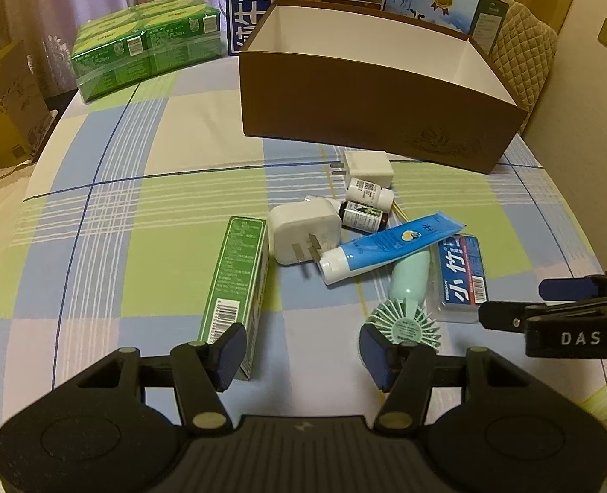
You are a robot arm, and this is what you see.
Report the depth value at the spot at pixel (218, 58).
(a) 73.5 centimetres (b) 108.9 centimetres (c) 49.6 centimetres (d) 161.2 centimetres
c

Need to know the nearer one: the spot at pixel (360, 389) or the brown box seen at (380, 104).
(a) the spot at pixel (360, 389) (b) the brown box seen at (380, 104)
a

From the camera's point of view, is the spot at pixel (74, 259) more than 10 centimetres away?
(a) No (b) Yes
b

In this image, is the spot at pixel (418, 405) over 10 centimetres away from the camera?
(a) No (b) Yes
a

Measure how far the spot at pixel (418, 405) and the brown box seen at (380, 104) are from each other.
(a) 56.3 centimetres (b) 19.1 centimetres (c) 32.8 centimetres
c

